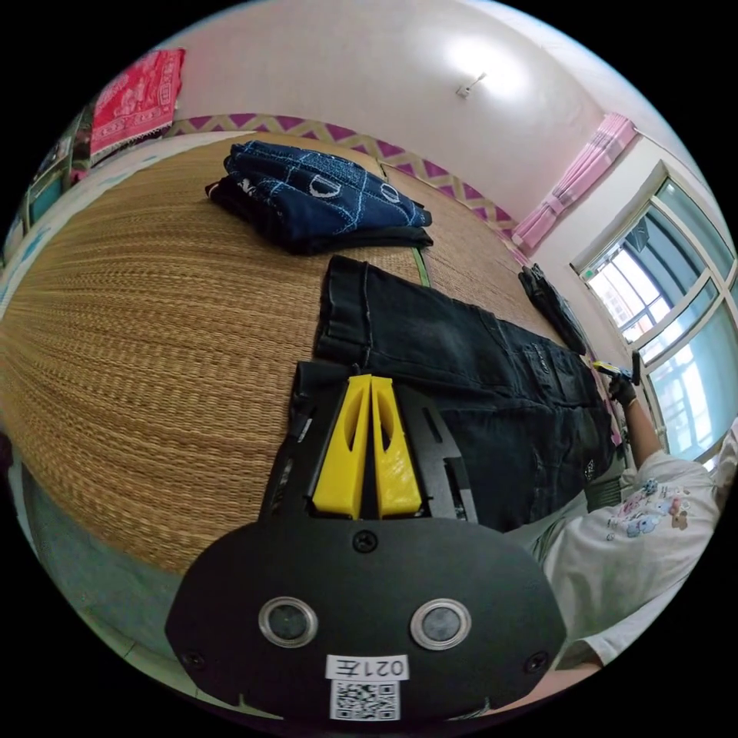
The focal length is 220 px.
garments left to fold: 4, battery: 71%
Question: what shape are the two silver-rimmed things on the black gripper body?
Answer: They are round.

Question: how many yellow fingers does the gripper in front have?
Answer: It has two yellow fingers.

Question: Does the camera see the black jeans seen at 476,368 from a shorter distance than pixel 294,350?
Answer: No.

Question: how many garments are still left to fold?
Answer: There are 4 garments left to fold.

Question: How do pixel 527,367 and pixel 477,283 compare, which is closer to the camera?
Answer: Comparing how far pixel 527,367 and pixel 477,283 are from the camera, the nearer is pixel 527,367.

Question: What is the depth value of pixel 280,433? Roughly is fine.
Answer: The picture puts pixel 280,433 at a depth of 17 cm.

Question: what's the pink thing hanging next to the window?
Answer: a curtain

